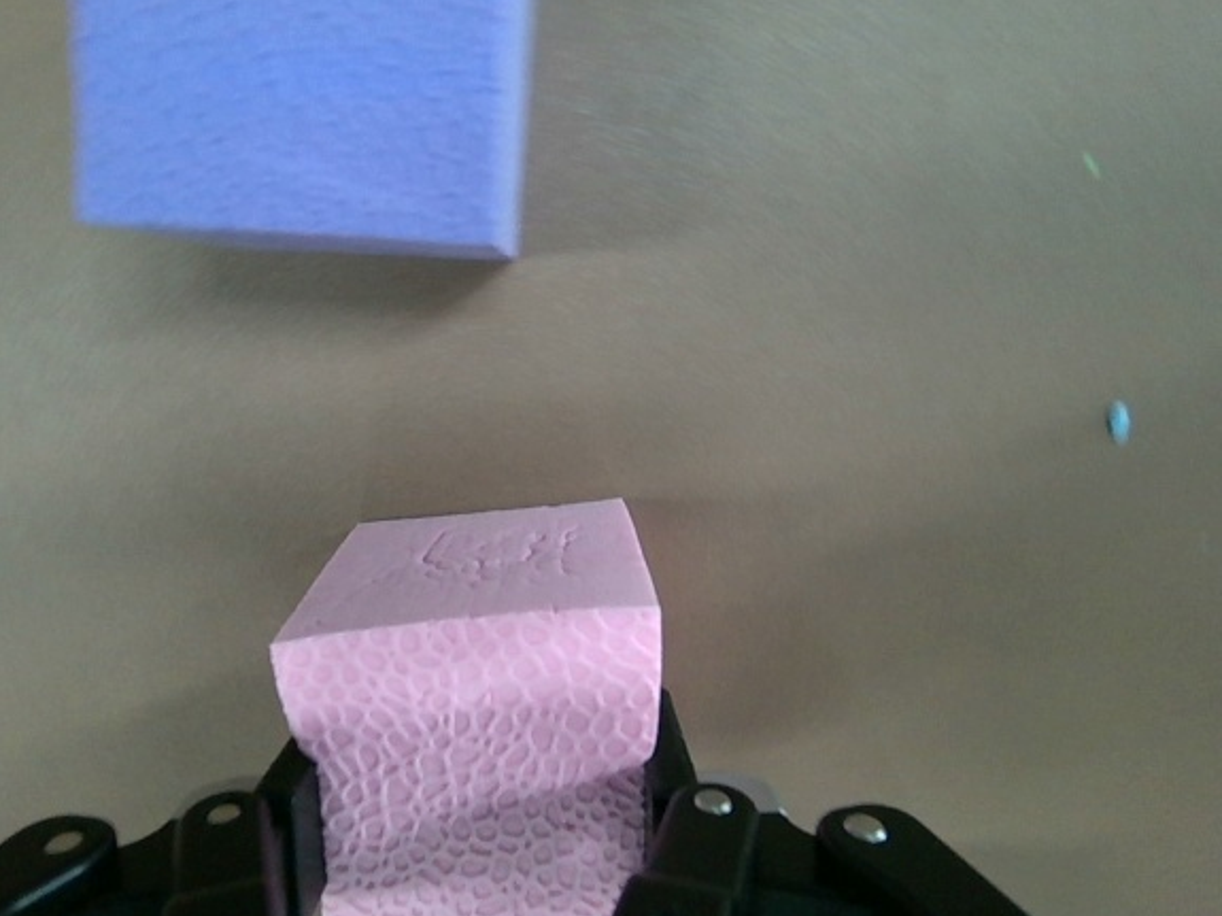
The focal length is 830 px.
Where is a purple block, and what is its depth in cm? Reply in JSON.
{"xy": [298, 83], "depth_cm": 10.8}
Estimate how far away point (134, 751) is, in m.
0.193
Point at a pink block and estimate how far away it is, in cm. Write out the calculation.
Location: (468, 659)
Endpoints: (302, 744), (657, 711)
Size in pixels = √((657 − 302)² + (744 − 711)²) = 357 px
True size ≈ 5.5 cm
Depth = focal length × true size / size in pixels = 830 × 5.5 / 357 = 12.8 cm
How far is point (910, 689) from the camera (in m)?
0.187
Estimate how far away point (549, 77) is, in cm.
16.6
